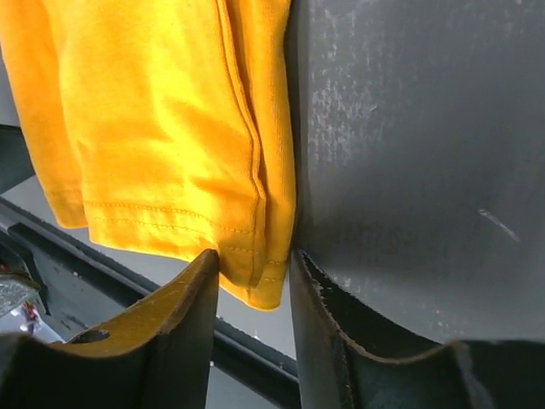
Tell me by how much the spot at pixel (108, 32) is farther from the camera than the spot at pixel (396, 212). Roughly is fine. 2 centimeters
Please tell me the depth of the spot at pixel (113, 54) as seen from the camera. Roughly is fine. 14 centimeters
How far is the spot at pixel (29, 164) from me, looking through this camera? Roughly is fine. 23 centimeters
Find the real distance, not the image one, between the spot at pixel (185, 49) and the spot at pixel (396, 212). Roughly is fine. 8 centimeters
Work out whether the spot at pixel (185, 49) or the spot at pixel (74, 141) is the more distant one. the spot at pixel (74, 141)
Give me the direct distance from the spot at pixel (349, 192) to the spot at pixel (74, 141). Roughly is fine. 12 centimeters
Can you tell how far the spot at pixel (349, 192) is from the camera? Roughly is fine. 12 centimeters
How far is it from the spot at pixel (113, 54) over to the spot at pixel (29, 164)? Roughly is fine. 12 centimeters
